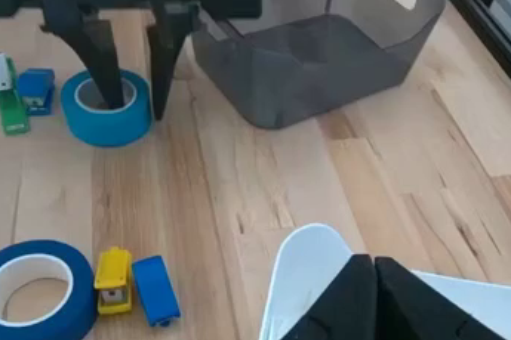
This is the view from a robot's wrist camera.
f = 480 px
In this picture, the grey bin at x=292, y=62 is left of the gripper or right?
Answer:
Left
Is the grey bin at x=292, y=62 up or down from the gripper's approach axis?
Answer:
Up
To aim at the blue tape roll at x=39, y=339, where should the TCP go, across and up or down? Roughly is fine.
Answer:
16 centimeters to the left, then 10 centimeters down
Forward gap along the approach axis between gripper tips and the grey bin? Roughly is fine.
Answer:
Roughly 26 centimeters
